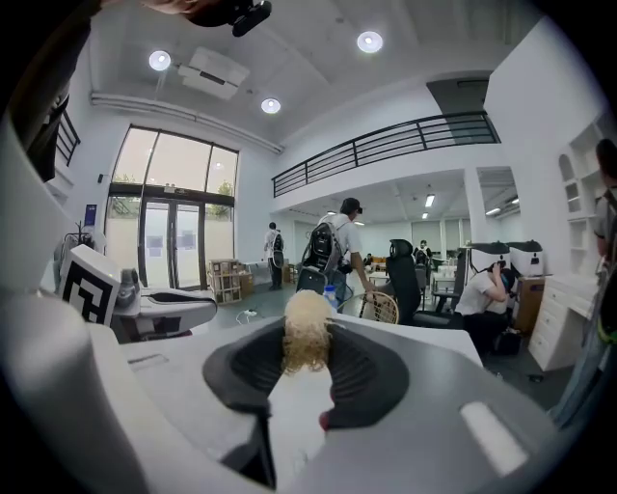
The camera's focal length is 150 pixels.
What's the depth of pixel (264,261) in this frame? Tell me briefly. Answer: The distance from the camera to pixel (264,261) is 163.2 inches.
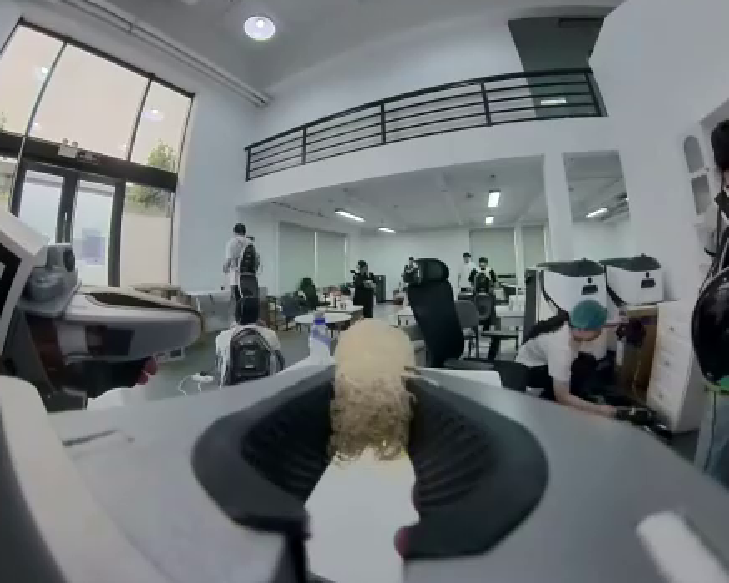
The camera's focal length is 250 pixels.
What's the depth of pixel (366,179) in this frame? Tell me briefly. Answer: The distance from the camera to pixel (366,179) is 127.0 inches.
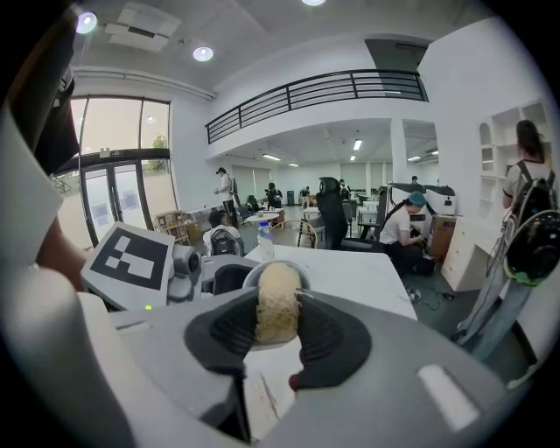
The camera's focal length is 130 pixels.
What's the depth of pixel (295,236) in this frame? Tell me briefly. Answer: The distance from the camera to pixel (295,236) is 119.9 inches.
